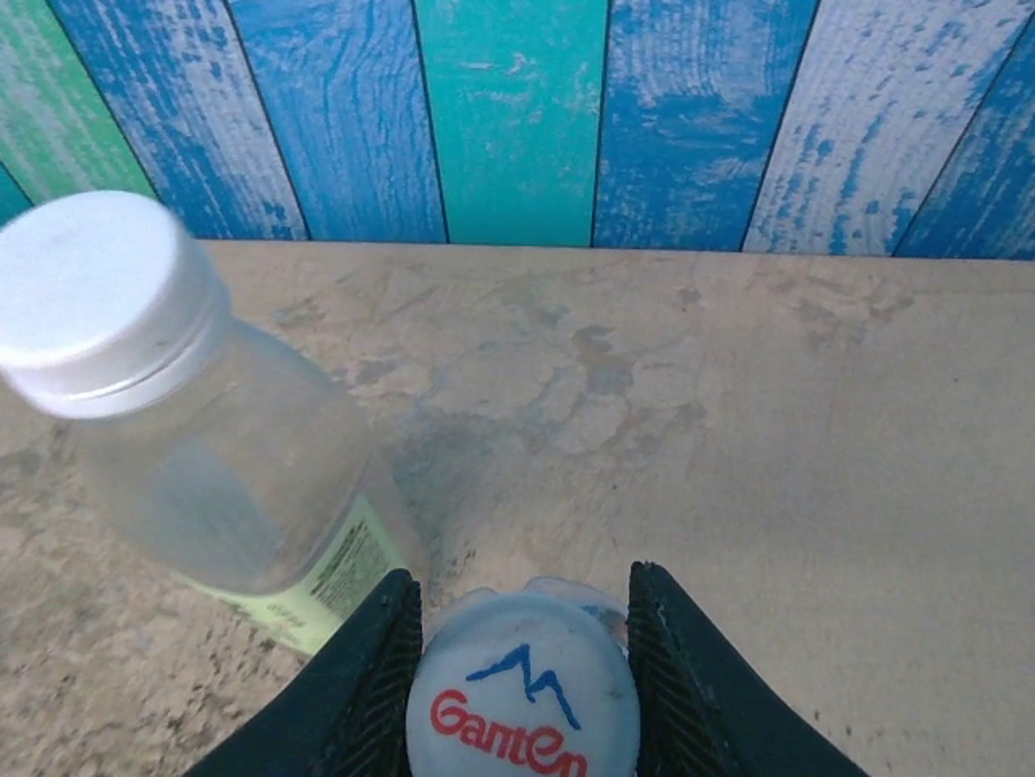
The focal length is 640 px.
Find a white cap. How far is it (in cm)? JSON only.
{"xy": [114, 298], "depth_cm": 10.6}
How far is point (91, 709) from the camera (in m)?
0.255
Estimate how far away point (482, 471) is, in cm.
31.0
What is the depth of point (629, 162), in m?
0.365
